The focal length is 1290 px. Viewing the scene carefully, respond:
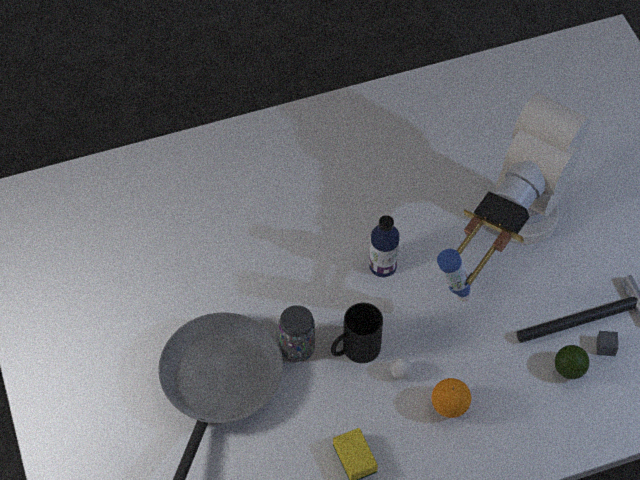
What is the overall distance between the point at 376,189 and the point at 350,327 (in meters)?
0.363

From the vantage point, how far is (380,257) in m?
2.577

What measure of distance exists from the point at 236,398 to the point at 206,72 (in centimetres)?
149.0

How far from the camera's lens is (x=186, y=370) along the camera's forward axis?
2.516 m

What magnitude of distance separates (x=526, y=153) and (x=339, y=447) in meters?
0.664

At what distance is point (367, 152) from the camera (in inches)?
110.77

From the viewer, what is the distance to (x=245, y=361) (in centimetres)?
252.7

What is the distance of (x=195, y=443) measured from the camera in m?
2.379

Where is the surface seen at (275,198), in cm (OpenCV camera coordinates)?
(-9.5, -8.9, 274.6)

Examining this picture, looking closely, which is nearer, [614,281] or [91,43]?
[614,281]

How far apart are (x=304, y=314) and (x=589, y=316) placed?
57.5 cm

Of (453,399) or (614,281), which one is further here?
(614,281)

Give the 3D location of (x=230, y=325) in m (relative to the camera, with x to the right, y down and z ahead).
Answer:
(-0.177, 0.169, 2.550)

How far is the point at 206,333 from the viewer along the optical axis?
255.3cm

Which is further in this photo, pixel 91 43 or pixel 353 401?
pixel 91 43

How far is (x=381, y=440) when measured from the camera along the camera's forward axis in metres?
2.439

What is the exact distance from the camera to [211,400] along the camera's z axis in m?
2.481
